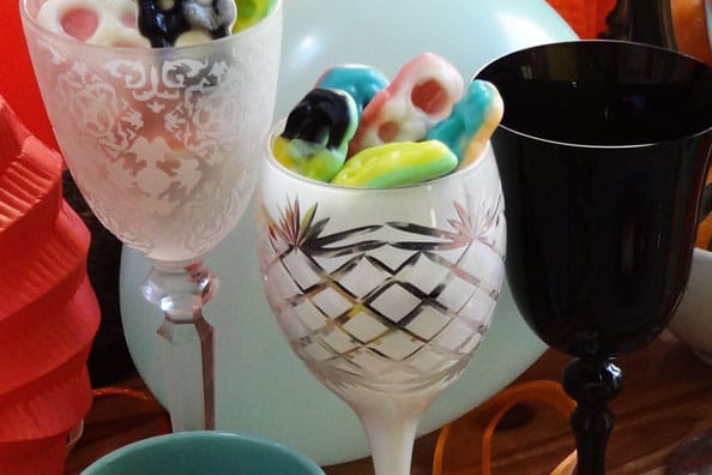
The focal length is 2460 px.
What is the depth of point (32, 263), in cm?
77.7
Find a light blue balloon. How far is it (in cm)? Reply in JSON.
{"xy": [324, 40], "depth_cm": 80.9}
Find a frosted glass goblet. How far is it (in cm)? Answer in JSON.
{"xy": [166, 163], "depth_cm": 70.5}
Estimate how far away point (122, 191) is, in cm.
71.2
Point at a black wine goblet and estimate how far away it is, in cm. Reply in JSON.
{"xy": [603, 245], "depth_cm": 76.1}
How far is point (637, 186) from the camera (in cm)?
74.7
